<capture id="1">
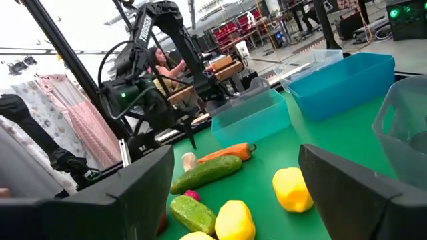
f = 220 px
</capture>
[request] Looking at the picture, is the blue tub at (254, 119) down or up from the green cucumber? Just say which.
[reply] Up
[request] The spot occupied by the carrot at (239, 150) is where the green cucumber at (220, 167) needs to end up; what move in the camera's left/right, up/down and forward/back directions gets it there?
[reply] Right: 4.2cm, then up: 3.1cm, then forward: 3.1cm
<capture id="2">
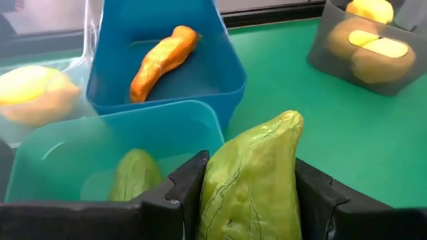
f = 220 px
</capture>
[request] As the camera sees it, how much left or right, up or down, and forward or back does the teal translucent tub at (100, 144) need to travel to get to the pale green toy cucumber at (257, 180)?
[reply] Right: 10.9cm, then down: 0.1cm, then back: 10.7cm
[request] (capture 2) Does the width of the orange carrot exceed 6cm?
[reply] No
